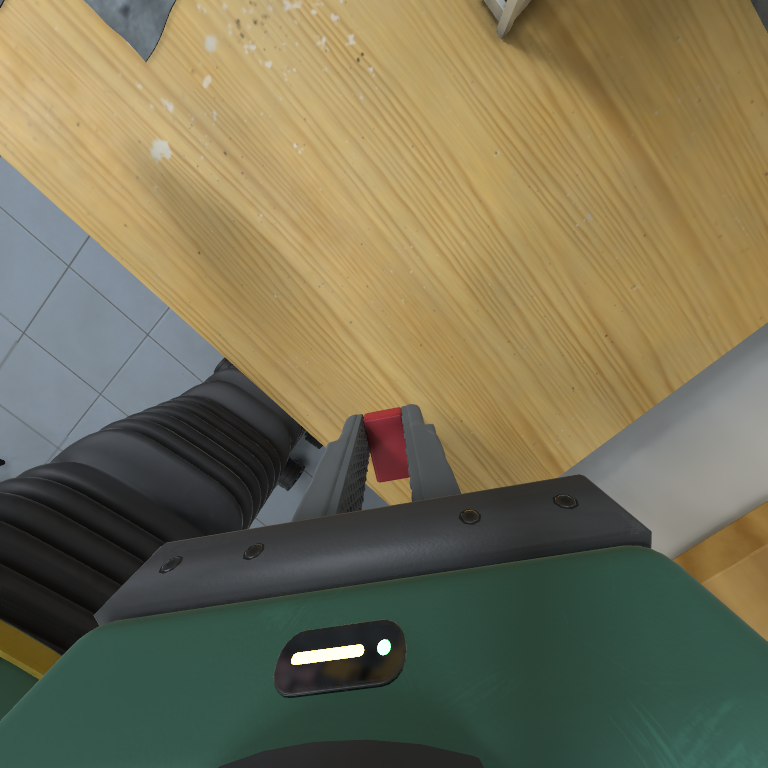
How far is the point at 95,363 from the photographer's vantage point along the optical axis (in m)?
1.16

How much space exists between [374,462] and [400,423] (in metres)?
0.03

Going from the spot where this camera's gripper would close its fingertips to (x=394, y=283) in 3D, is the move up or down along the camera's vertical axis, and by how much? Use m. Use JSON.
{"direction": "up", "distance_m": 0.152}

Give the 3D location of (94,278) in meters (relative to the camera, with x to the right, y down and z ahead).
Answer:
(-1.100, -0.401, 1.072)

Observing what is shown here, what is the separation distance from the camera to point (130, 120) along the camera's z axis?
12.28 inches

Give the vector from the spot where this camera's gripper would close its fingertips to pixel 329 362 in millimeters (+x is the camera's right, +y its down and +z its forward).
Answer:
(-74, -56, 192)

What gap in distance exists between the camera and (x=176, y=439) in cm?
44.9

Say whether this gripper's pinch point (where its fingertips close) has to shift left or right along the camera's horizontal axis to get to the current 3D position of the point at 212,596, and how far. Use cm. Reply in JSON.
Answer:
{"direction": "left", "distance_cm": 3.5}

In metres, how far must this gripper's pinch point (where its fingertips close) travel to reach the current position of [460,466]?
0.27

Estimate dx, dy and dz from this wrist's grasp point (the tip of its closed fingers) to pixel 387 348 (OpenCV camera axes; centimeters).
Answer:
(0.4, -7.4, 18.6)

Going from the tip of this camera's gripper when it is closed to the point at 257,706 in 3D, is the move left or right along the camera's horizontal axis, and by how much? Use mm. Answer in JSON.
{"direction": "left", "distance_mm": 18}

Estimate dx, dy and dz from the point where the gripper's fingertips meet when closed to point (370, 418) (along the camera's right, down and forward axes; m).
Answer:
(-0.009, -0.007, -0.010)

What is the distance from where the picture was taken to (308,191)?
1.070 ft

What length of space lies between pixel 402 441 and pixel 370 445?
0.066 feet

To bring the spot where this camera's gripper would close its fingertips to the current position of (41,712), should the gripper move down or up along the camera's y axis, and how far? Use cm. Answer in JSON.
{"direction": "down", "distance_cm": 2.1}

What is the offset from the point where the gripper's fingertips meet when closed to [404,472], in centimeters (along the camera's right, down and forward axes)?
(1.2, 2.9, -0.3)

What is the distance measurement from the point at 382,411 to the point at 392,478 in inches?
1.72

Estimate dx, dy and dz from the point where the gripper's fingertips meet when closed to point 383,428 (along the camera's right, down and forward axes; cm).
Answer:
(-0.1, 0.0, -1.0)

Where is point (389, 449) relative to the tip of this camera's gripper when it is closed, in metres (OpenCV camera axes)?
(0.002, 0.013, -0.007)

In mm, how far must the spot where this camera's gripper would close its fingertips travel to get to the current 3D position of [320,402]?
224
